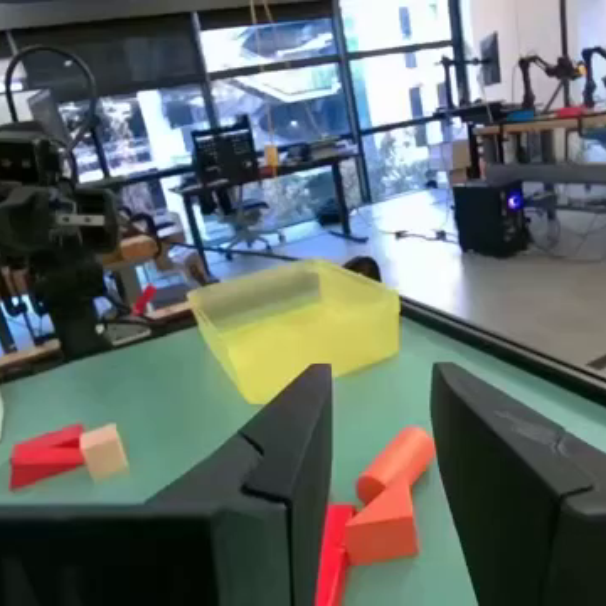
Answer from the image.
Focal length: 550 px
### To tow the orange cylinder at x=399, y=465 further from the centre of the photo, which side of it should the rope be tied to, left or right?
right

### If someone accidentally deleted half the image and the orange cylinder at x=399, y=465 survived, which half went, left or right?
left

